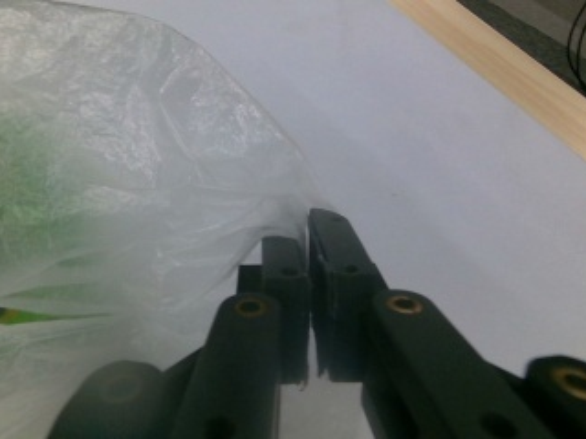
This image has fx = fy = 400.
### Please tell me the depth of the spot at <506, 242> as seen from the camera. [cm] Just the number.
20.0

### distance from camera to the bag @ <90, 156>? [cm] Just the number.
17.7

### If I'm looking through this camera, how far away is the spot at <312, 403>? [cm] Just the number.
16.5

